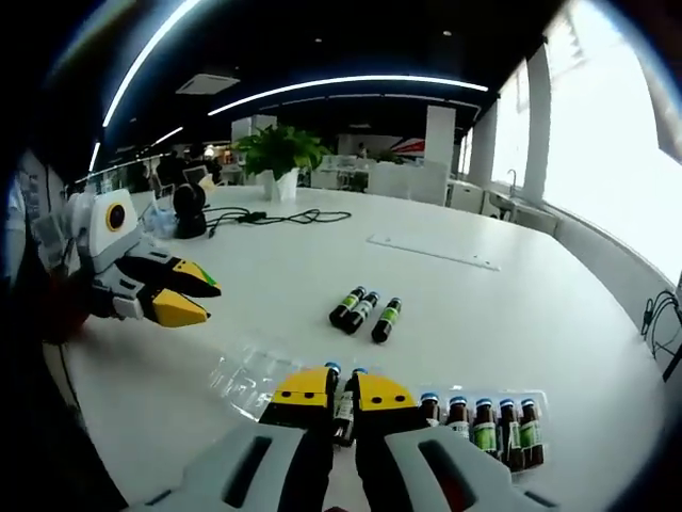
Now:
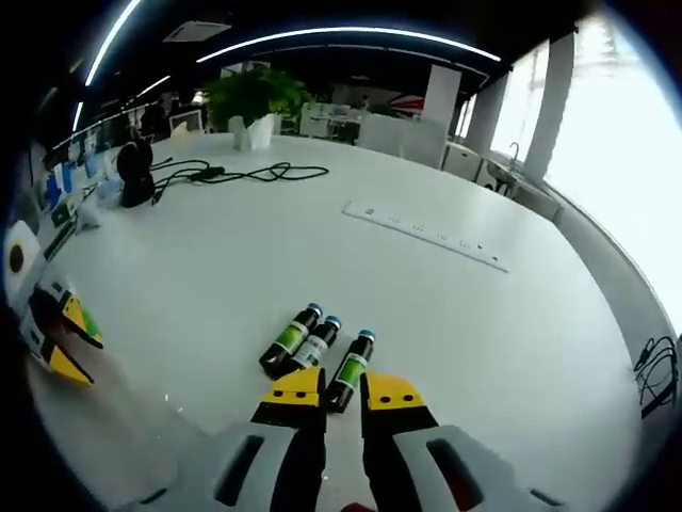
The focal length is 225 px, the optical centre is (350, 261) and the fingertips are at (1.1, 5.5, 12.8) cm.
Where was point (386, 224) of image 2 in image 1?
[403, 247]
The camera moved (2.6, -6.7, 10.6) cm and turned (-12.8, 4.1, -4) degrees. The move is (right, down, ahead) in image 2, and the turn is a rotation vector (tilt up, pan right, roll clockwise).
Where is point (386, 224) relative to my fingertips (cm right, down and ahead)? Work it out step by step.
Same point in image 1: (403, 247)
Lens distortion: small
Without the rotation = (403, 247) rotated by (12.8, -4.1, 4) degrees = (391, 199)
Parallax in y = 199 - 224 = -25 px
Pixels from centre = 199 - 261 = -62 px
Depth = (focal length * move down - pixels from centre * move ahead) / parallax = (225 * (-6.7) - (-62) * 10.6) / (-25) = (-1507.5 - (-657.2)) / (-25) = -850.3 / (-25) = 34.0 cm
Right of the camera = (x - centre x) * depth / focal length = (386 - 350) * 34.0 / 225 = 5.4 cm
Down from the camera = (y - centre y) * depth / focal length = (224 - 261) * 34.0 / 225 = -5.6 cm
Offset = (right, down, depth) - fingertips = (5.4, -5.6, 34.0) - (1.1, 5.5, 12.8) = (4.3, -11.1, 21.2) cm
Is that point where the fingertips would close? no
